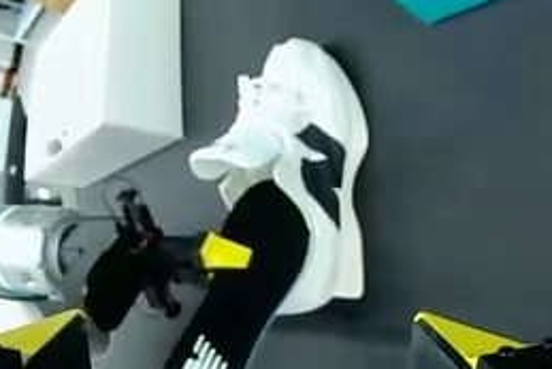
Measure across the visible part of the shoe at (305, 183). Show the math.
Physical span: about 24.4 cm
Opposite edges: (241, 77), (364, 279)
Span in the image = sqrt((364 - 241)^2 + (279 - 77)^2) = 237 px
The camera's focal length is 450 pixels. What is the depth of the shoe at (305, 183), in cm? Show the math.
Distance = focal length * physical span / span in the image = 450 * 24.4 / 237 = 46.3 cm
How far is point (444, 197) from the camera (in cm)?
38.5
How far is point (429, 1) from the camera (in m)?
0.375
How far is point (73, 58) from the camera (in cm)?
75.1
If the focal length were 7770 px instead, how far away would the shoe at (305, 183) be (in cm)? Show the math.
Distance = focal length * physical span / span in the image = 7770 * 24.4 / 237 = 799.9 cm
